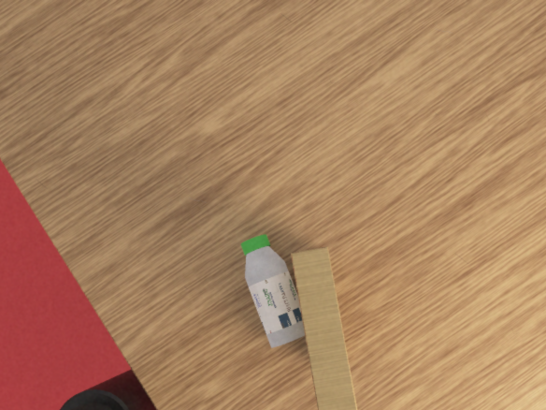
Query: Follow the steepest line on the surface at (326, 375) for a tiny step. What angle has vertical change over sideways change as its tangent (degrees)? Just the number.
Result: 0
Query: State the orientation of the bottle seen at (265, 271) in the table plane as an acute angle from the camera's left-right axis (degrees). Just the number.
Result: 69
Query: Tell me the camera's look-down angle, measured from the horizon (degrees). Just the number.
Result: 79
